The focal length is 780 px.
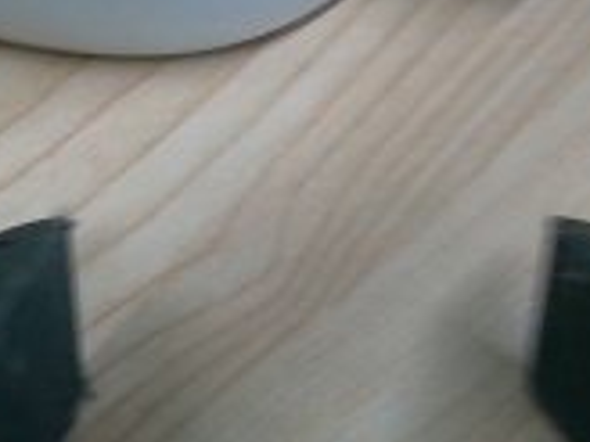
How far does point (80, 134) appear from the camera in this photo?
12.2 centimetres

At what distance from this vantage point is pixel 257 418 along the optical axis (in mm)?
100

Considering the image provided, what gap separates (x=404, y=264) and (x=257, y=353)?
0.025m

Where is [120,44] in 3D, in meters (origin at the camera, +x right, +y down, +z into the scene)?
(-0.028, -0.027, 0.124)

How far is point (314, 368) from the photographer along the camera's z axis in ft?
0.342

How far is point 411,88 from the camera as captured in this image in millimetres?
131

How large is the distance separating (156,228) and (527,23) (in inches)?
2.90

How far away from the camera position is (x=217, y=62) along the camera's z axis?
13.1 cm

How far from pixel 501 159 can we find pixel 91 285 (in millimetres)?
65

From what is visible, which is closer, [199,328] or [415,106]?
[199,328]

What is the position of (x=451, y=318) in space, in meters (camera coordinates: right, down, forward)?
(0.022, 0.014, 0.109)

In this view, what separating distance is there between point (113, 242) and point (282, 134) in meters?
0.032

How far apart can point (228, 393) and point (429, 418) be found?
1.05 inches

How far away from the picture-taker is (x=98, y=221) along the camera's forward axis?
0.114 m

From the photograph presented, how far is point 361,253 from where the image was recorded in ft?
0.374

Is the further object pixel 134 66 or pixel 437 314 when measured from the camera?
pixel 134 66

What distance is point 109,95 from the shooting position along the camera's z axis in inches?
4.98

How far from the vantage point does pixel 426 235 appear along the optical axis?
0.381 ft

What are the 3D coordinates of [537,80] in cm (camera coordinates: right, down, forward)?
(4.0, -2.3, 13.3)

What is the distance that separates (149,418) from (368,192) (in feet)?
0.155

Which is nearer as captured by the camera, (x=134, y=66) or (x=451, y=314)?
(x=451, y=314)
